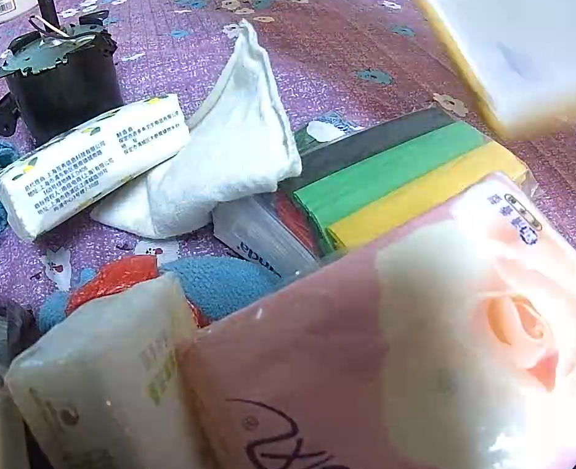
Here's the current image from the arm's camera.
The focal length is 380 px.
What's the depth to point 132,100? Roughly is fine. 0.20 meters
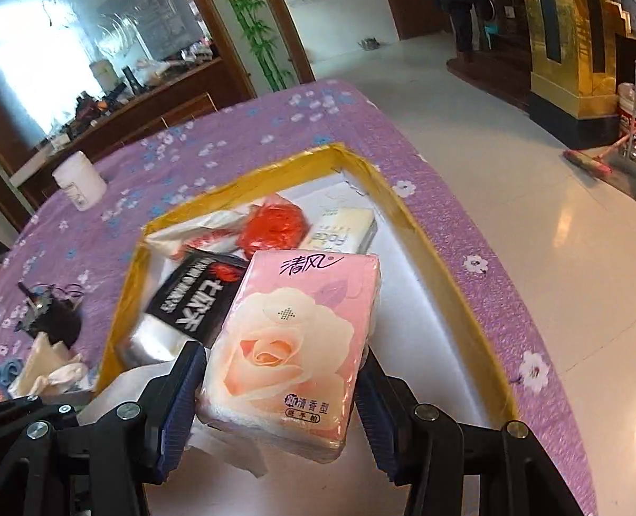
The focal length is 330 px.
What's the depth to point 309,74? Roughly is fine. 1.16 meters
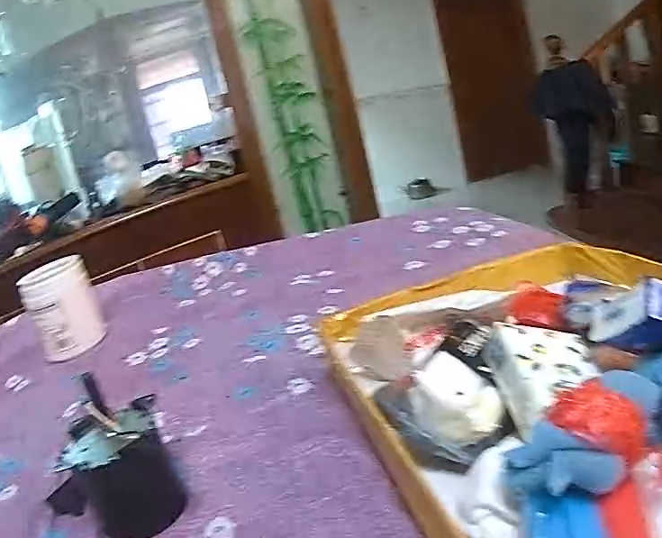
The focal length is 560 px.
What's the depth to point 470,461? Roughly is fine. 0.24 meters
